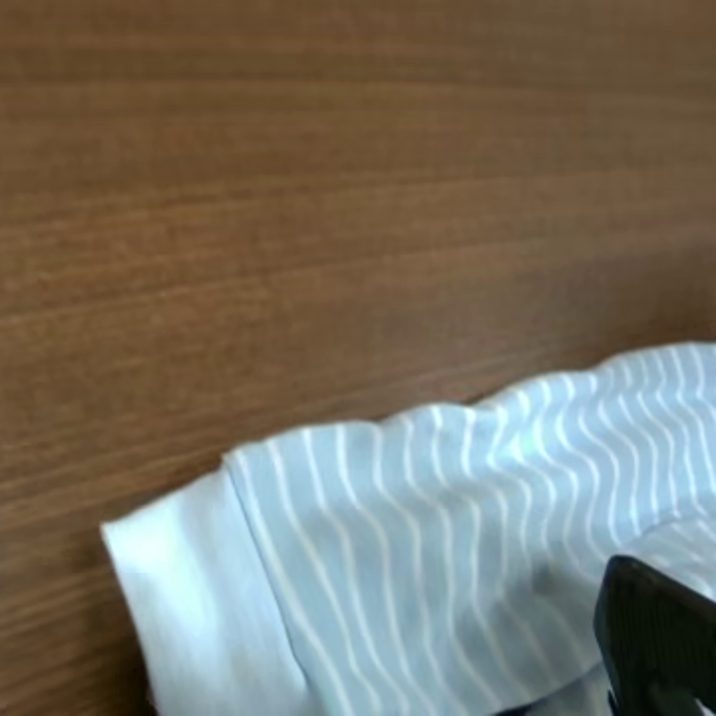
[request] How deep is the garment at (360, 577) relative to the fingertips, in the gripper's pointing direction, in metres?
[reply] 0.054 metres
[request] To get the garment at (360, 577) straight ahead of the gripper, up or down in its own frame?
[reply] Down
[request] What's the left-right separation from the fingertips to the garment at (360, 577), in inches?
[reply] Right: 0.7 inches
